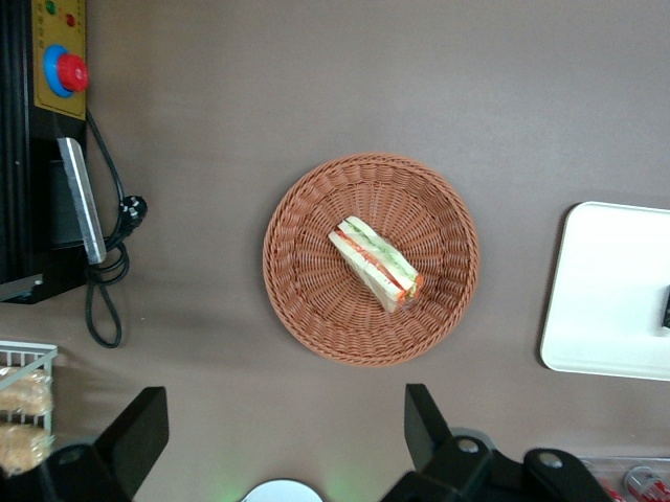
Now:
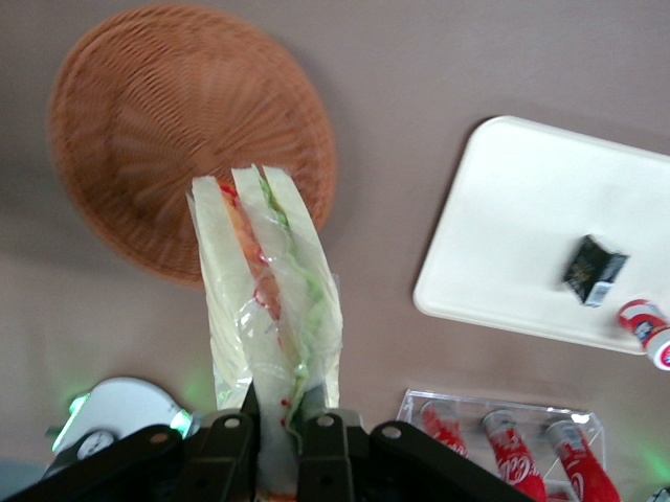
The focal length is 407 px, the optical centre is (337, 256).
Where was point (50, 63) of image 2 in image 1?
[254, 203]
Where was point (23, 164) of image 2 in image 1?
[218, 282]
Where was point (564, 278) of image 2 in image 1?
[662, 324]
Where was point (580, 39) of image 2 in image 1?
[628, 145]
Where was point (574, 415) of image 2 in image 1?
out of view
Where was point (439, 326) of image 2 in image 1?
[564, 384]
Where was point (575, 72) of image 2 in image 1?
[630, 167]
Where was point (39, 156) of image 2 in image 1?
[232, 274]
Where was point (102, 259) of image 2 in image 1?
[270, 358]
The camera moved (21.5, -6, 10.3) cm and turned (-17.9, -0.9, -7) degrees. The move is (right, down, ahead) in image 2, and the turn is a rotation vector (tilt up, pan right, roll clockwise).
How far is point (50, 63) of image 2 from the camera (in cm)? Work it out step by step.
Match in image 1: (254, 203)
Lens distortion: small
Without the rotation = (254, 203) rotated by (17.9, 0.9, 7) degrees = (269, 53)
Disparity in x = 269 - 50 = 219 px
Pixels from centre = 269 - 337 = -68 px
Depth = (focal length · move right - pixels from centre · move ahead) / disparity = (407 · 21.5 - (-68) · 10.3) / 219 = (8750.5 - (-700.4)) / 219 = 9450.9 / 219 = 43.2 cm
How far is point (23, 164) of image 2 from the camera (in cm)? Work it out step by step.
Match in image 1: (218, 282)
Lens distortion: small
Without the rotation = (218, 282) rotated by (17.9, 0.9, 7) degrees = (227, 138)
Disparity in x = 227 - 23 = 204 px
Pixels from centre = 227 - 337 = -110 px
Depth = (focal length · move right - pixels from centre · move ahead) / disparity = (407 · 21.5 - (-110) · 10.3) / 204 = (8750.5 - (-1133)) / 204 = 9883.5 / 204 = 48.4 cm
